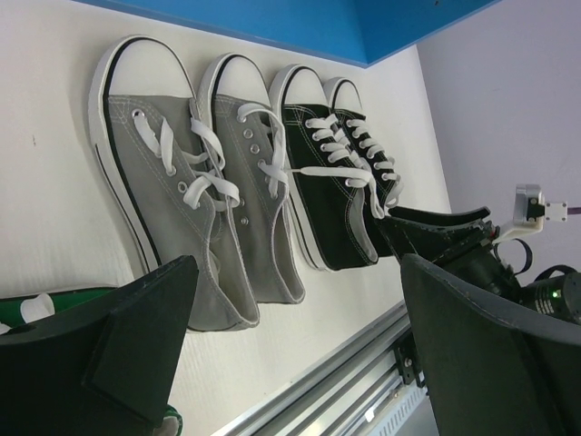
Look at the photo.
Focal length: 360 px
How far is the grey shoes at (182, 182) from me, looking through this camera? 26.8 centimeters
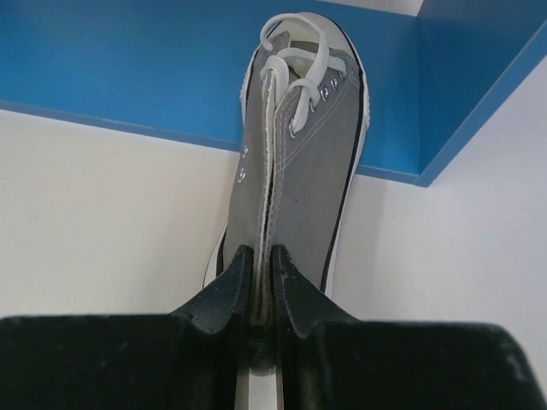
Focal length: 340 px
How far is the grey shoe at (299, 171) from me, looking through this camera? 15.2 centimeters
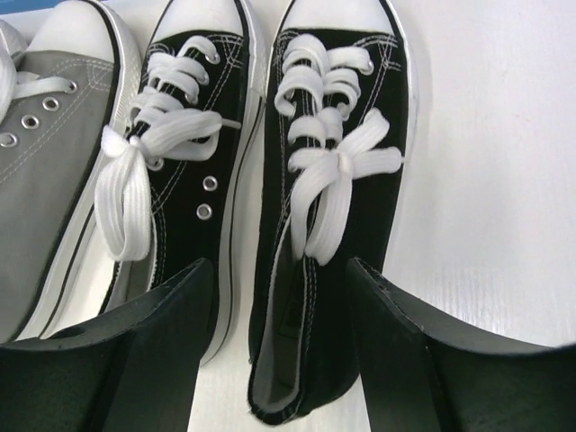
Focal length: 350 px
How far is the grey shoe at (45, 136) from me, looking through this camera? 21.3 centimeters
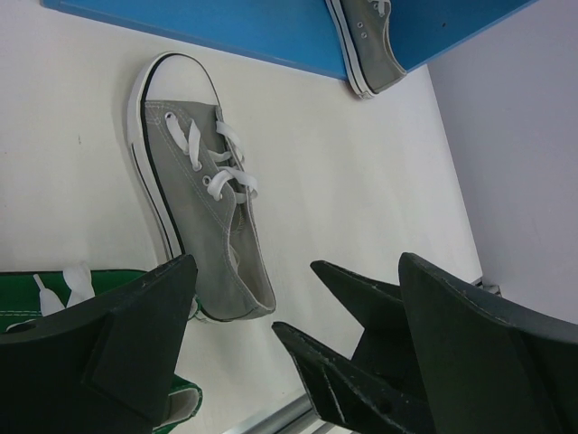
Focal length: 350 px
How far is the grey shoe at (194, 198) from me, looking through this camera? 29.4 centimeters
